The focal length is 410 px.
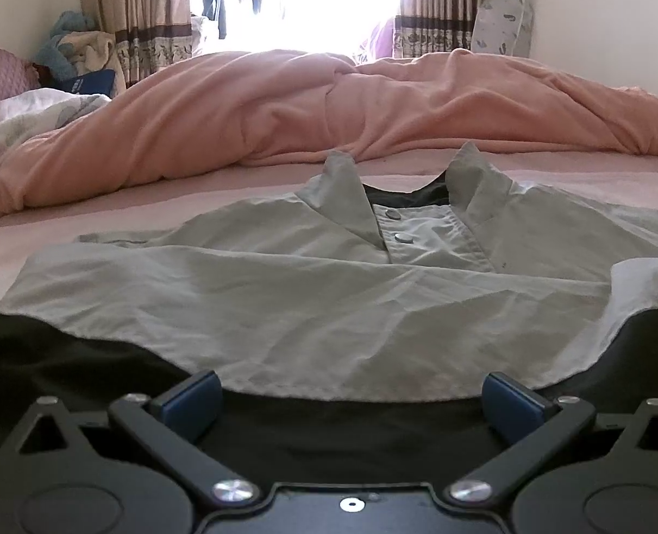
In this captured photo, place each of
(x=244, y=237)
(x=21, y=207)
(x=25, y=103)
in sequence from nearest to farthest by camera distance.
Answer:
1. (x=244, y=237)
2. (x=21, y=207)
3. (x=25, y=103)

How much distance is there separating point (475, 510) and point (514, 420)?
0.215ft

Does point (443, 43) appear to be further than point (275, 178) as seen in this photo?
Yes

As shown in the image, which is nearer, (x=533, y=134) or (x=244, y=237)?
(x=244, y=237)

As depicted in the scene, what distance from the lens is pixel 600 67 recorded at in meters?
1.434

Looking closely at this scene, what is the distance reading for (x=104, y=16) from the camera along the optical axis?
1804 mm

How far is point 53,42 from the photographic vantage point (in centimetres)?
168.1

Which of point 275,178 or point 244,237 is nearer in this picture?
point 244,237

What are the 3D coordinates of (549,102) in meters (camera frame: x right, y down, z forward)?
(0.356, -0.275, 0.565)

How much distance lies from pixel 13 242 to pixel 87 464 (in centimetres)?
43.0

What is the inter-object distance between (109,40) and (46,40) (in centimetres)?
48.3

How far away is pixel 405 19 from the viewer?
2.118 metres

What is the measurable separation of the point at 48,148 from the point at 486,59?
2.428 ft

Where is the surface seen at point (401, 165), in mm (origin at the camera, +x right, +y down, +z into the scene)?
(89, -127, 497)

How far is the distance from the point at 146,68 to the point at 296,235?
7.032ft

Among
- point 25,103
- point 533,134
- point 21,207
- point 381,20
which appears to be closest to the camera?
point 21,207

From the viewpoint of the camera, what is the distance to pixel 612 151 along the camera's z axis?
581 millimetres

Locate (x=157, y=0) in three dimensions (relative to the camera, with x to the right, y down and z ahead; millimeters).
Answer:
(-933, -1438, 1714)

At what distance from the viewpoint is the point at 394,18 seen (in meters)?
2.177

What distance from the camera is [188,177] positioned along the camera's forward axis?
1.679 ft

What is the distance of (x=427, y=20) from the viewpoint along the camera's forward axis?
212.2 centimetres

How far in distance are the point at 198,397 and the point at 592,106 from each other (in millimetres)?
736

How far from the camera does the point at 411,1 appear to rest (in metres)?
2.068
